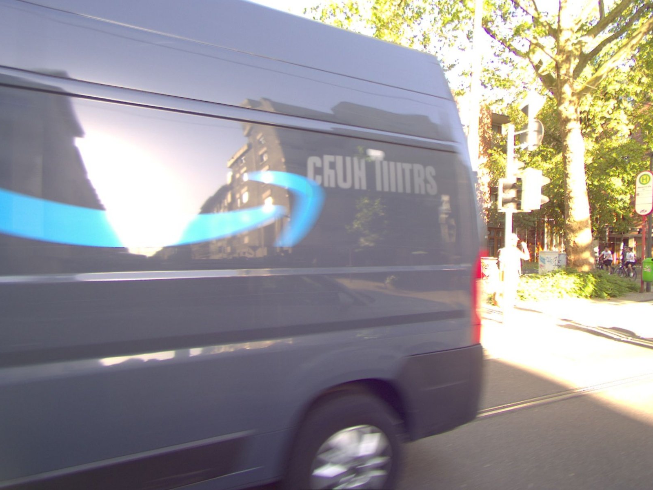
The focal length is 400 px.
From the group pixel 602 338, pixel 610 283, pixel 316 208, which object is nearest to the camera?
pixel 316 208

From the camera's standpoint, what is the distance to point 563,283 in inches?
458

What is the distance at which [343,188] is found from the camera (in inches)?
79.5

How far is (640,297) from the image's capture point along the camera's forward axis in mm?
10543

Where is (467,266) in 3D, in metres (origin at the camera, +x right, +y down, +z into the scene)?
(0.86, 0.13, 2.41)

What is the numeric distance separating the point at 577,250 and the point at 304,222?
1292cm

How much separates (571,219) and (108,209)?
44.6 ft

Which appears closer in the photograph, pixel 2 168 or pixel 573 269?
pixel 2 168

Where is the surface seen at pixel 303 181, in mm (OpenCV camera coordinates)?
(-106, -288, 1917)

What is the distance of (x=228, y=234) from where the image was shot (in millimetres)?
1774

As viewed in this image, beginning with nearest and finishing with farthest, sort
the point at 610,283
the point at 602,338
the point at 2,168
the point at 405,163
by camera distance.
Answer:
1. the point at 2,168
2. the point at 405,163
3. the point at 602,338
4. the point at 610,283

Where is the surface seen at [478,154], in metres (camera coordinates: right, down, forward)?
(0.96, -0.55, 2.49)

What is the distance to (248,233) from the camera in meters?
1.81

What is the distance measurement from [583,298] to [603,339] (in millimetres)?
4611

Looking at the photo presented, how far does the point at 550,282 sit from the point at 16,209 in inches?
512

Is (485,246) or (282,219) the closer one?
(282,219)

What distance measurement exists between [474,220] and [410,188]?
0.51 m

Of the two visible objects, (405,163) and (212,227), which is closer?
(212,227)

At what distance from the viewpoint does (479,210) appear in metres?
2.51

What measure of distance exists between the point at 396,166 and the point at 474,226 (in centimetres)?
65

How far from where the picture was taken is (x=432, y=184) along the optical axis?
89.7 inches

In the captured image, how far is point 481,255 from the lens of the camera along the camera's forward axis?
2465 mm

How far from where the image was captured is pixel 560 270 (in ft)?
40.0
